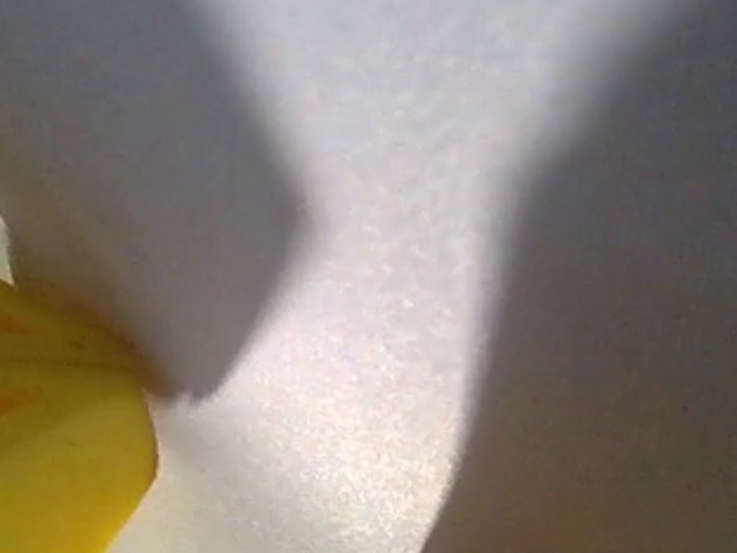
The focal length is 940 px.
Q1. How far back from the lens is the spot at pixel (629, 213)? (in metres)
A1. 0.06 m

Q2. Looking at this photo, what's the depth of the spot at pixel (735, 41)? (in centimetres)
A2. 6 cm

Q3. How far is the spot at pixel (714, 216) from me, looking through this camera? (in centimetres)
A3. 6 cm

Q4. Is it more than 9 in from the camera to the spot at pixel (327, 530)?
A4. no

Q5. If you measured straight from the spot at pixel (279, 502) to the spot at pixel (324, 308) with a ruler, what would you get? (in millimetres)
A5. 25 mm

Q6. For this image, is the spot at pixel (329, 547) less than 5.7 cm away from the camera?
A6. no

